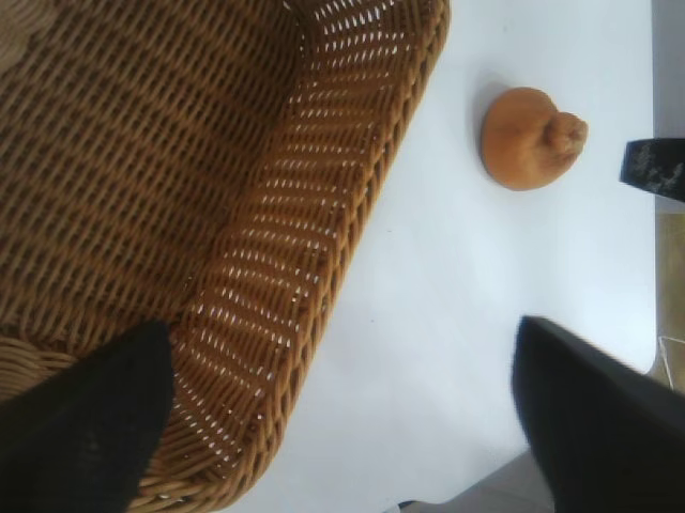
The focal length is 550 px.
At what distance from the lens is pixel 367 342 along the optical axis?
1.281 ft

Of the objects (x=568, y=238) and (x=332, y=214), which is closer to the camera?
(x=332, y=214)

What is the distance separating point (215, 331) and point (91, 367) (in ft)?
0.609

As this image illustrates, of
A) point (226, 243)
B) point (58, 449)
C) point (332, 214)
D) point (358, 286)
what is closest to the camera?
point (58, 449)

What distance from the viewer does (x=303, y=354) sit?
0.796 feet

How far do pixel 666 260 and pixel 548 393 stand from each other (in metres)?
0.668

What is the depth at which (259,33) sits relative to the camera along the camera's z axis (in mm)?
309

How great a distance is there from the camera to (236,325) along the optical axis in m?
0.271

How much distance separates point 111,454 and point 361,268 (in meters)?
0.293

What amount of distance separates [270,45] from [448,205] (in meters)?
0.192

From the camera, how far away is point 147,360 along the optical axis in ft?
0.358

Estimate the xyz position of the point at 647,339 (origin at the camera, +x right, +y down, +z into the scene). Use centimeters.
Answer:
(35.2, 11.5, 66.0)

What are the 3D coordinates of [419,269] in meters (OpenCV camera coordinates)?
(0.053, 0.021, 0.419)

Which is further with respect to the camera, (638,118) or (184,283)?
(638,118)

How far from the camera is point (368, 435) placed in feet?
1.305

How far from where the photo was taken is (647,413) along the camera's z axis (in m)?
0.079

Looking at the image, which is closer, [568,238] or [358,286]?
[358,286]

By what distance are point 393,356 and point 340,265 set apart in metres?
0.175

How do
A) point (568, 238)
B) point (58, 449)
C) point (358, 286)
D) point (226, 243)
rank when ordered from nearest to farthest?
1. point (58, 449)
2. point (226, 243)
3. point (358, 286)
4. point (568, 238)

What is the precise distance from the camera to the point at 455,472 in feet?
1.514

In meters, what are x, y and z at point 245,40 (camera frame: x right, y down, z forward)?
(-0.057, -0.111, 0.304)

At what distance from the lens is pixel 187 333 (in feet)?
0.940

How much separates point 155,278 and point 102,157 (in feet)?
0.211
